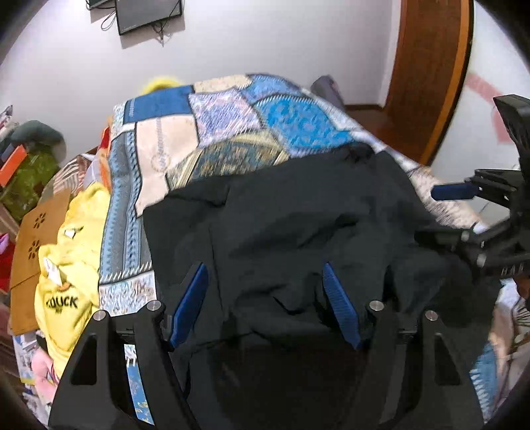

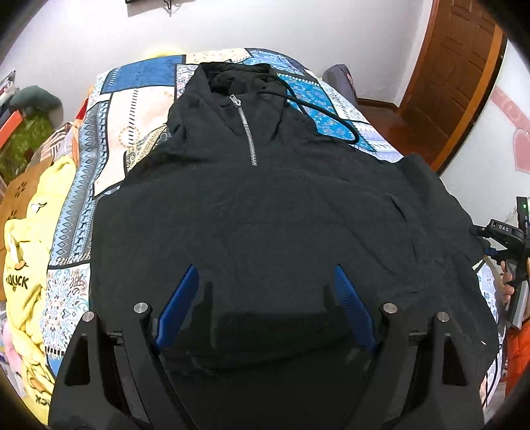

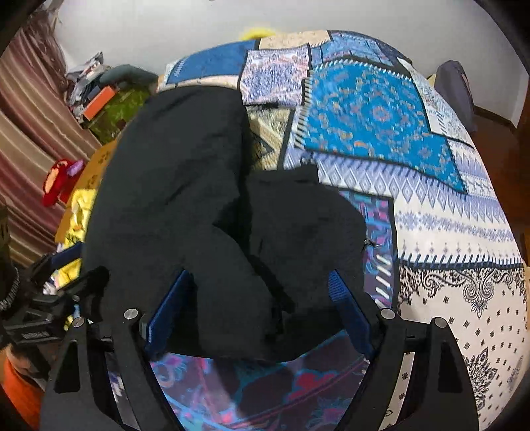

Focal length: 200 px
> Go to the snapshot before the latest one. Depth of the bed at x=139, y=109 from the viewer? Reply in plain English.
Somewhere near 35.0 cm.
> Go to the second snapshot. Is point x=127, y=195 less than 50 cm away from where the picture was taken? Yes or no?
Yes.
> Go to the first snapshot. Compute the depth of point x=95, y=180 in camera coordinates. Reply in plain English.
Estimated at 37.7 cm.
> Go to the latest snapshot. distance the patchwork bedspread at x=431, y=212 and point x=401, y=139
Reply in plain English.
Roughly 13.5 cm.
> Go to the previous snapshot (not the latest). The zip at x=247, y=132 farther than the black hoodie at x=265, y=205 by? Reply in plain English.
by 5.3 cm
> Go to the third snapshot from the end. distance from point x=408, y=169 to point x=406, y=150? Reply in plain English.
131.7 cm or so.
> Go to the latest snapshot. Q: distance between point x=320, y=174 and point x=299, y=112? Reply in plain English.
It comes to 10.8 cm.
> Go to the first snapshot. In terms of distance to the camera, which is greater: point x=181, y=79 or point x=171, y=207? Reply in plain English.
Point x=181, y=79 is the farther one.
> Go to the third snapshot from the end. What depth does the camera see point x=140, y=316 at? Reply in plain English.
Estimated at 6.1 cm.
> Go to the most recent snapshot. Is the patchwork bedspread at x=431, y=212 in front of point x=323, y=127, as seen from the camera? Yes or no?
Yes.
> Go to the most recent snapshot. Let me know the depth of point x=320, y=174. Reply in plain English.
That's 20.4 cm.
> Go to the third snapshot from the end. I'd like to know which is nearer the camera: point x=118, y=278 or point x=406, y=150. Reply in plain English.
Point x=118, y=278, I think.
